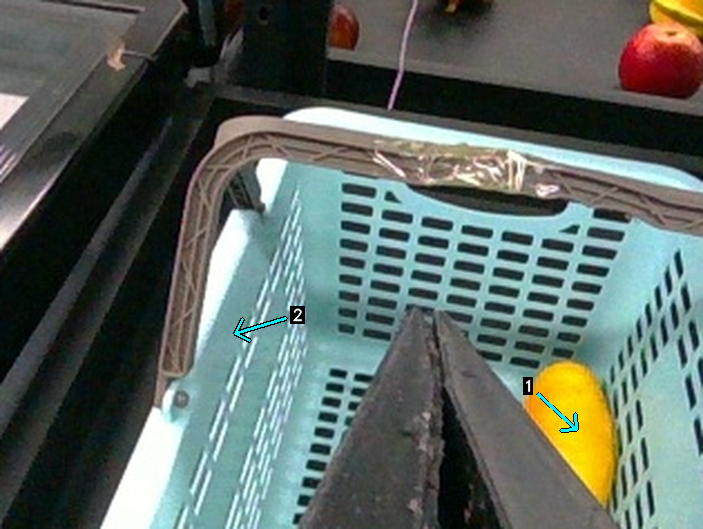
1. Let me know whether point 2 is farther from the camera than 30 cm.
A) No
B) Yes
B)
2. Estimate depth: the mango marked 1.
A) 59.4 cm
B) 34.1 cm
A)
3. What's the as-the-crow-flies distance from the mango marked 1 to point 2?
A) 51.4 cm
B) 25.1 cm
B)
